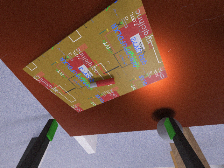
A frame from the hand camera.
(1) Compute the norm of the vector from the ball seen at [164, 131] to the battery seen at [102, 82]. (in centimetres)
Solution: About 18.2 cm.
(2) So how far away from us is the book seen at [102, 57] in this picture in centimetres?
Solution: About 17.3 cm.
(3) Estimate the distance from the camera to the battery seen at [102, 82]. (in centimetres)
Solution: About 19.3 cm.
